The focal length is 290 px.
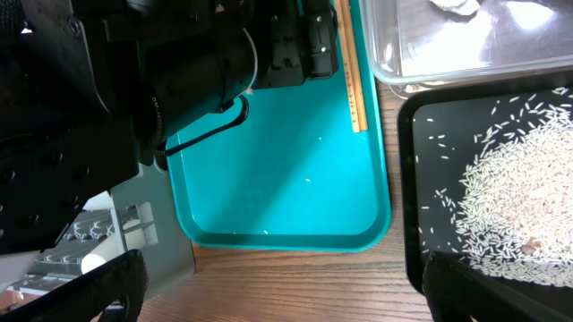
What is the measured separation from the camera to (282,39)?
0.688ft

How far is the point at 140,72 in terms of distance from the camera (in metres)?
0.13

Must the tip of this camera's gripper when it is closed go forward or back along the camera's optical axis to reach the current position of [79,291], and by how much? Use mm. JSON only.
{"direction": "back", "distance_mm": 29}

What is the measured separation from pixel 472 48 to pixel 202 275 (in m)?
0.44

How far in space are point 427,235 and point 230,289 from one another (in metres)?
0.28

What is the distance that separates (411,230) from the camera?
291mm

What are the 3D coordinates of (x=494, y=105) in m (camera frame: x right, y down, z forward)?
(0.184, -0.048, 0.251)

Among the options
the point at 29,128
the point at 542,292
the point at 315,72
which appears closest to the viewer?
the point at 29,128

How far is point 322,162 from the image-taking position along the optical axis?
0.33 m

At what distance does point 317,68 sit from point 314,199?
164 mm

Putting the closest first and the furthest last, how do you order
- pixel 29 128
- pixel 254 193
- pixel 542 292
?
pixel 29 128
pixel 542 292
pixel 254 193

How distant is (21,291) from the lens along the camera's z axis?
1.667 feet

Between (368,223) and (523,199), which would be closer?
(523,199)

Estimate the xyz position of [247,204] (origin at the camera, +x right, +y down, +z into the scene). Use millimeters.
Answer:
(-48, 59, 386)

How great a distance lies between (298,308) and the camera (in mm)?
373

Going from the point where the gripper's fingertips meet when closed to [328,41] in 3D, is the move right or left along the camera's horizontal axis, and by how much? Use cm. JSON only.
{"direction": "right", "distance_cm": 3.3}

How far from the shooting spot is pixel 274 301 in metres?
0.39

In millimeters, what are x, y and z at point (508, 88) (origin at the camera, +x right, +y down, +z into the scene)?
(191, -60, 244)

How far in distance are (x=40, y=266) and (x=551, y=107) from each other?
0.80m

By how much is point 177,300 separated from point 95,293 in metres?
0.47

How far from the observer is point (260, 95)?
1.169 feet

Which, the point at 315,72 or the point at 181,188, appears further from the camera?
the point at 181,188

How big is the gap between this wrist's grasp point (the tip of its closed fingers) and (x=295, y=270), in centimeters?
29.3

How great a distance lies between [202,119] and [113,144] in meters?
0.28

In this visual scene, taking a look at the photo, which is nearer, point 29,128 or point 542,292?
point 29,128

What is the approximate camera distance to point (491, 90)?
24.9 cm

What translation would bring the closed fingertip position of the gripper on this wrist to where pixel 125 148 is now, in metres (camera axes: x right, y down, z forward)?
(-0.073, -0.040, 0.039)
